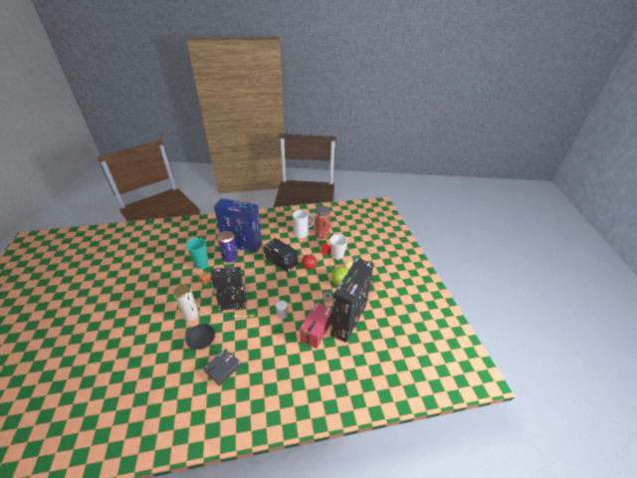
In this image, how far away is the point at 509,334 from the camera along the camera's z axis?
7.168 feet

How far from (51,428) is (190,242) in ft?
2.216

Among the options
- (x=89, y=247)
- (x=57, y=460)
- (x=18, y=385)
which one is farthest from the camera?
(x=89, y=247)

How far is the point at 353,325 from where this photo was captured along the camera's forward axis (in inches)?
43.59

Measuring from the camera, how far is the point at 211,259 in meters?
1.376

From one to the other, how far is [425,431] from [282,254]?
49.15 inches

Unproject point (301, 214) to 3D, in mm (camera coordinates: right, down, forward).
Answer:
(-78, -109, 1486)

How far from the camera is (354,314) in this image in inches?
41.57

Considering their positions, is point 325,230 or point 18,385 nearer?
point 18,385

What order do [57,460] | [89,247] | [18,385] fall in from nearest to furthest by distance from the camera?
[57,460]
[18,385]
[89,247]

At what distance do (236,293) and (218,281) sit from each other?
8.3 centimetres

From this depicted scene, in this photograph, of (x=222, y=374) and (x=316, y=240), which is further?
(x=316, y=240)

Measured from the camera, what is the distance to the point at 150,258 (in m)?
1.373

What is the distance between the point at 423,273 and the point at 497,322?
1278 mm

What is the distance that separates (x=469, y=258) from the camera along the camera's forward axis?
2724 mm

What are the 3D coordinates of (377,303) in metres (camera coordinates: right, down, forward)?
(0.218, 0.237, 1.223)

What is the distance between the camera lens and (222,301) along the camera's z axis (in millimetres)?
1148

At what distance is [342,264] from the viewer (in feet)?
4.500

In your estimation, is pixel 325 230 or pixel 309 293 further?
pixel 325 230

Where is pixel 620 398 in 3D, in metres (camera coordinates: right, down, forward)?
(1.711, 0.905, 1.878)

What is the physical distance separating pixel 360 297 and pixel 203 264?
65.3 centimetres

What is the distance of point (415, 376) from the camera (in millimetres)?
1013

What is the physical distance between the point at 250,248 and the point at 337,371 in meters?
0.634
